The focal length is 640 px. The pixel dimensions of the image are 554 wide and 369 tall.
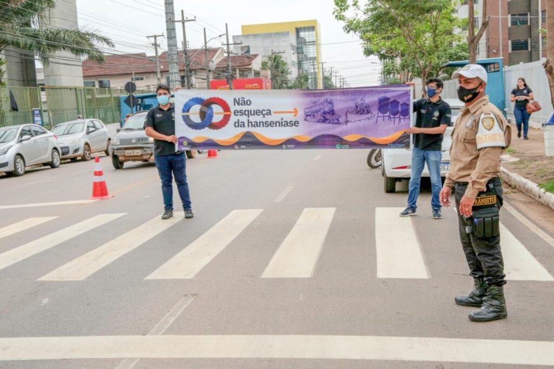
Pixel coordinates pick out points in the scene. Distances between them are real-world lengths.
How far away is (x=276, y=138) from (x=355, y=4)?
26097 millimetres

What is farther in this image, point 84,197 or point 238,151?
point 238,151

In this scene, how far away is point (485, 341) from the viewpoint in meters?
4.59

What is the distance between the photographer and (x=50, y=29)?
3359cm

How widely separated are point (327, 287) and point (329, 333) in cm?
123

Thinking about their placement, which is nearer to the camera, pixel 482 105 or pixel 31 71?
pixel 482 105

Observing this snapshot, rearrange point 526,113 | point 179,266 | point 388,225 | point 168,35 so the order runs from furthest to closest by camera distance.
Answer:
point 168,35, point 526,113, point 388,225, point 179,266

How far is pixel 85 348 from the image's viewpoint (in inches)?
185

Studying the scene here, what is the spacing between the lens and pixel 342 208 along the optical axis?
10.6 metres

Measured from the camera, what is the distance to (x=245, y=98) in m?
10.1

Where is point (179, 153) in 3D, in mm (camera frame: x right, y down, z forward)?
(-1522, -483, 10086)

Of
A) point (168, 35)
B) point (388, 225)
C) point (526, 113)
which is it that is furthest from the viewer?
point (168, 35)

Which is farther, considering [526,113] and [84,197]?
[526,113]

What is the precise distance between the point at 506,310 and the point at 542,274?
1.33 metres

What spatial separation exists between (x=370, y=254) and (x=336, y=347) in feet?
9.49

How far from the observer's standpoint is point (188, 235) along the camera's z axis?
8797mm

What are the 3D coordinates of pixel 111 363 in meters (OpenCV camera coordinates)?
(-1.13, 1.22, 4.39)

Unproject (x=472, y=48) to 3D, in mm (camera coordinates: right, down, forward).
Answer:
(6379, -4459, 21047)

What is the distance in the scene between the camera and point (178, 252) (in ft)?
25.4

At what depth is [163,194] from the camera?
33.1 ft

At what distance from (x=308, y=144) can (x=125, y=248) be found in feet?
10.9

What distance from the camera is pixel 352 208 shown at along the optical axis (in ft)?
34.7

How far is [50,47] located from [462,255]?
3086 cm
